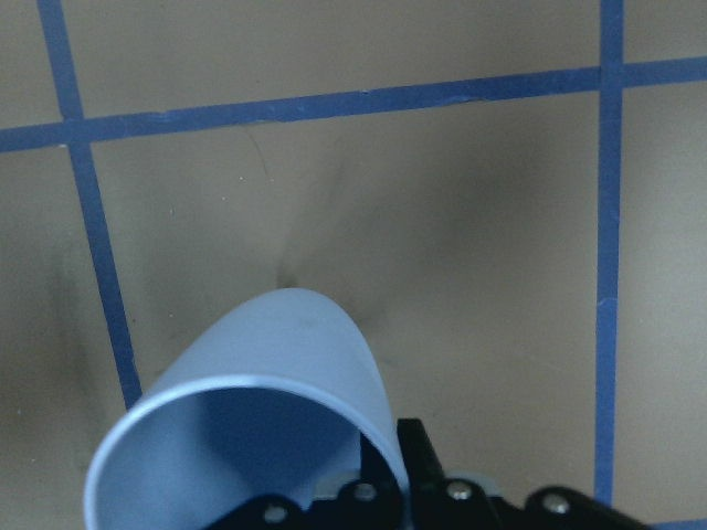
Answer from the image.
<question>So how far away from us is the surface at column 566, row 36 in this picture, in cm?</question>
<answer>21.5 cm</answer>
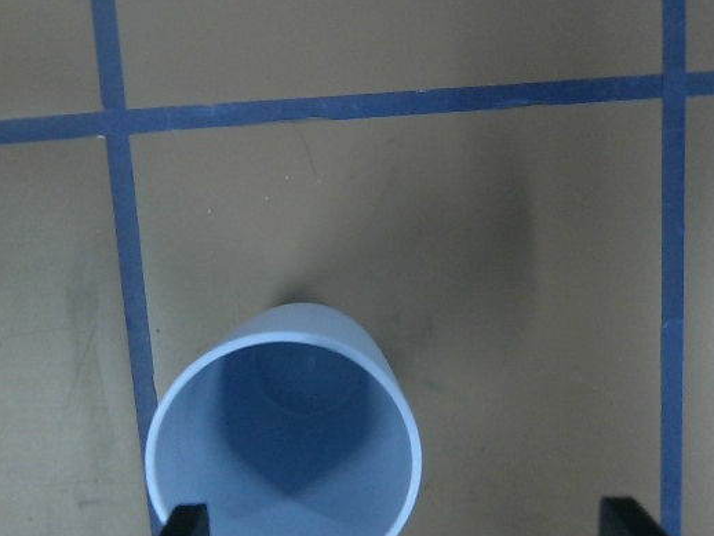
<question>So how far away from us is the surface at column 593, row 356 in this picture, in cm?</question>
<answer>28.4 cm</answer>
